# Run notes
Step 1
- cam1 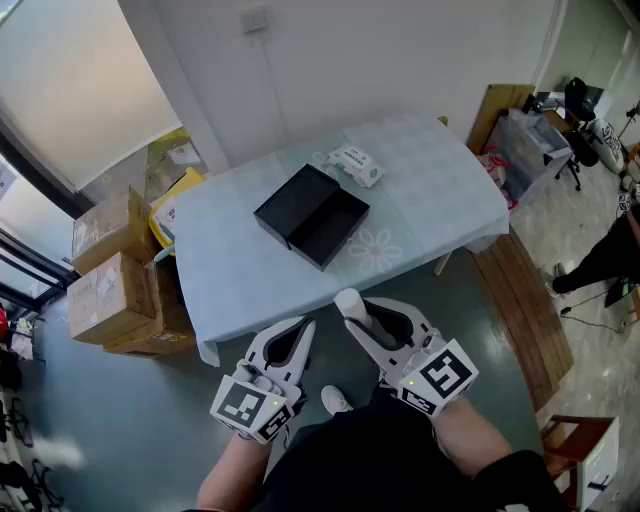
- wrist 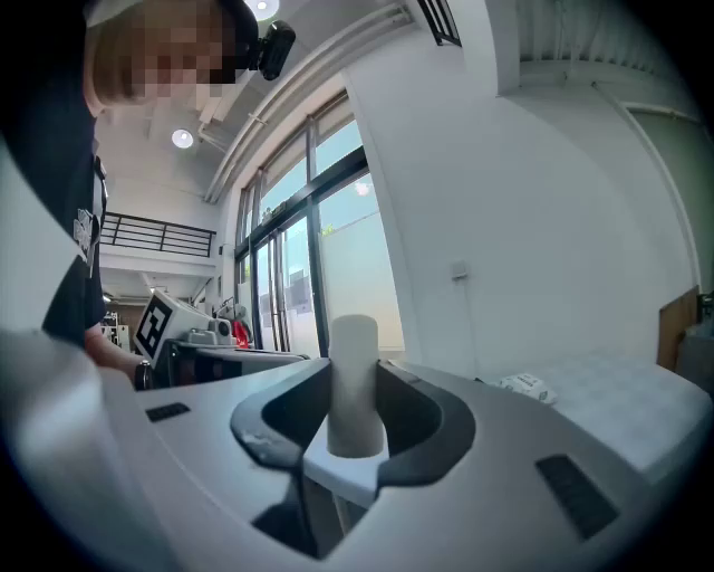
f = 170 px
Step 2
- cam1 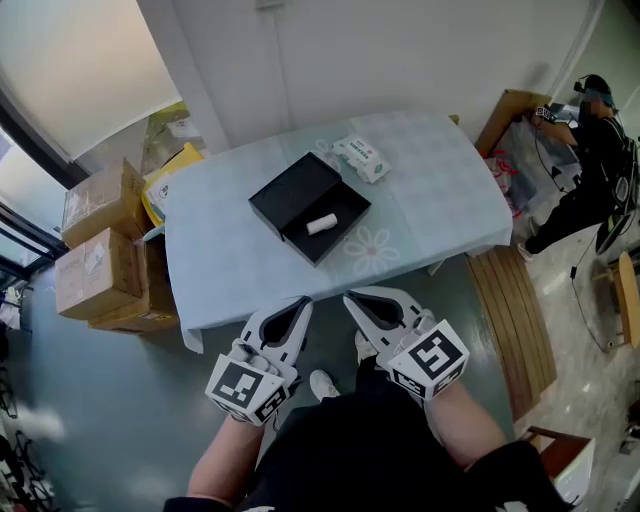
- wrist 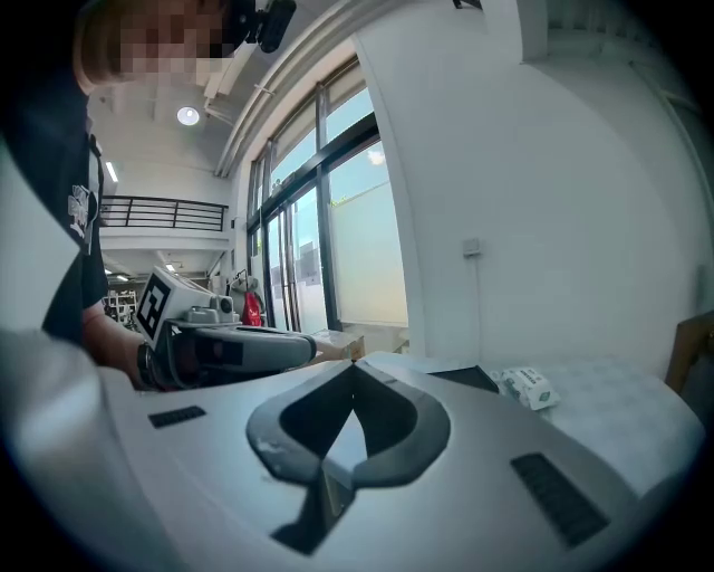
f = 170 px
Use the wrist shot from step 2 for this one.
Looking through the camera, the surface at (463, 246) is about 29.0 inches away.
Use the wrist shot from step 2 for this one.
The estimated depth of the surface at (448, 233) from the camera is 30.7 inches.
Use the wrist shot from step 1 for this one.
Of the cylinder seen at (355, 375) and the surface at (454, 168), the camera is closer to the cylinder seen at (355, 375).
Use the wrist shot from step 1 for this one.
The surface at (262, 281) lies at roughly 98.0 inches from the camera.
